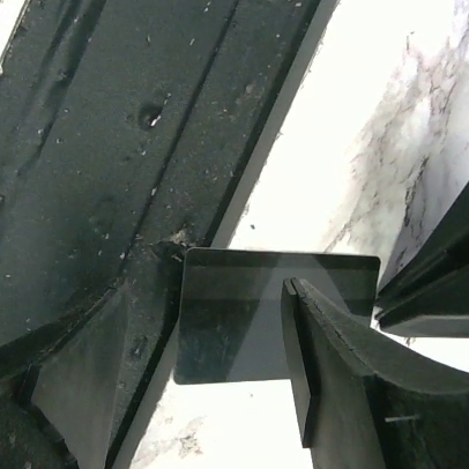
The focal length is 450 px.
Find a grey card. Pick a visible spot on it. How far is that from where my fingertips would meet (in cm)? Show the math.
Where the fingertips would meet: at (207, 290), depth ≈ 14.9 cm
Grey card: at (246, 330), depth ≈ 17.7 cm
Forward = object depth - fingertip depth = 17.7 - 14.9 = 2.8 cm
Right of the fingertips ≈ 1.4 cm
Down from the fingertips ≈ 2.0 cm
Straight-line distance = √(forward² + right² + down²) = √(2.8² + 1.4² + 2.0²) = 3.7 cm
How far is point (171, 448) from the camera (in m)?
0.177
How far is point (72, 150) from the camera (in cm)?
14.8
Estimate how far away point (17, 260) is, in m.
0.149
